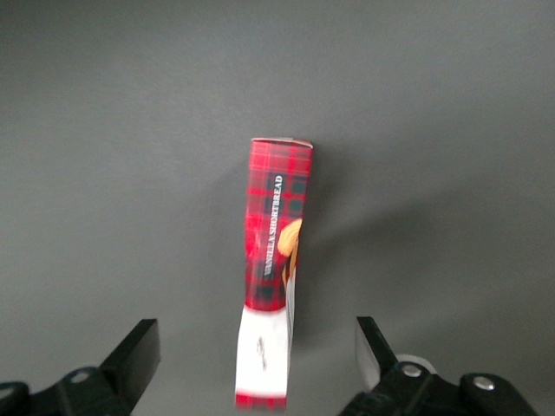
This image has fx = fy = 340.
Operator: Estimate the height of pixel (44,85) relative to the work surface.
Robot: About 0 millimetres.
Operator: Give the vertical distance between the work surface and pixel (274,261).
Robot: About 97 millimetres.
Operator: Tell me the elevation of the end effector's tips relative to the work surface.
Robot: About 170 millimetres.
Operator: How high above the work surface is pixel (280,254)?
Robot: About 96 millimetres.
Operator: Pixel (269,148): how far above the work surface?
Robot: About 96 millimetres.
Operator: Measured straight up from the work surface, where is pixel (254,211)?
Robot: About 95 millimetres.
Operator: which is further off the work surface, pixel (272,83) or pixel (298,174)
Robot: Pixel (298,174).
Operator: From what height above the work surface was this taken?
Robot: About 320 millimetres.
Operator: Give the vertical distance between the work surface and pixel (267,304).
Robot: About 97 millimetres.
